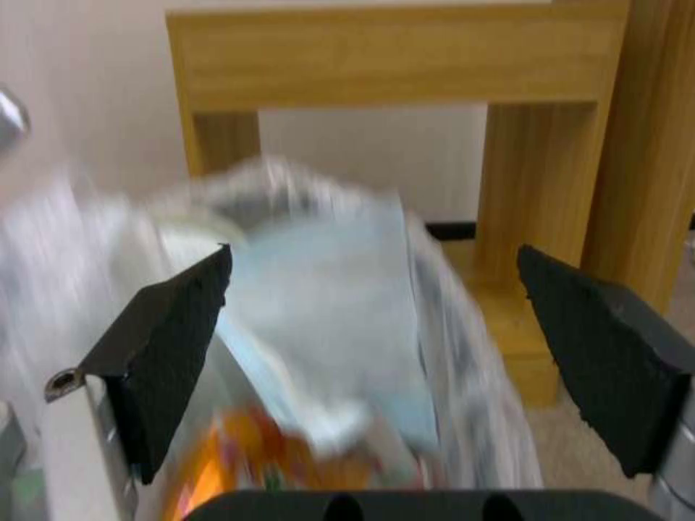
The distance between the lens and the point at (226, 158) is 60.2 cm.
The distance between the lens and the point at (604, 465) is 57.3 cm.
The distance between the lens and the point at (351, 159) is 113.2 cm.
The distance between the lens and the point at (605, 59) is 47.0 cm.
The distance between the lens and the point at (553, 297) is 10.7 cm.
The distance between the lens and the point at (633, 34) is 55.4 cm.
